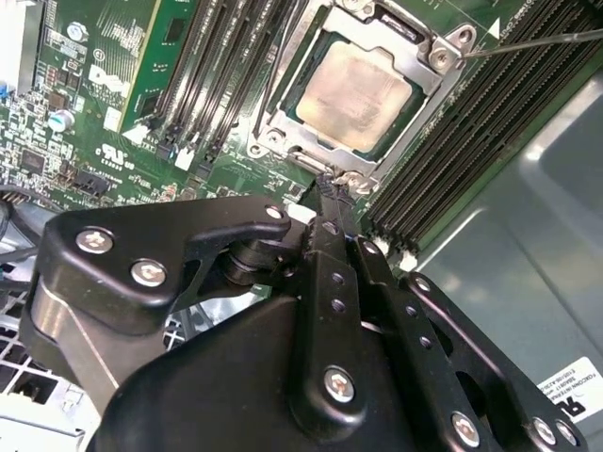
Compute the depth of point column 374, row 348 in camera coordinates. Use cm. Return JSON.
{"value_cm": 8.6}
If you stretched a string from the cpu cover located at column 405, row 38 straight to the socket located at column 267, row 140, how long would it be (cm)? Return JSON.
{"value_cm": 7.6}
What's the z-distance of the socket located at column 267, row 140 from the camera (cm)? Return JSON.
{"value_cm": 18.3}
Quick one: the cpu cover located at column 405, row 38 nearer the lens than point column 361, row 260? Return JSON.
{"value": false}
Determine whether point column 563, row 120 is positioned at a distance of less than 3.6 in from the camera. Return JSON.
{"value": false}
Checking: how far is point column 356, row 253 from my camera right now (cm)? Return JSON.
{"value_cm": 12.5}
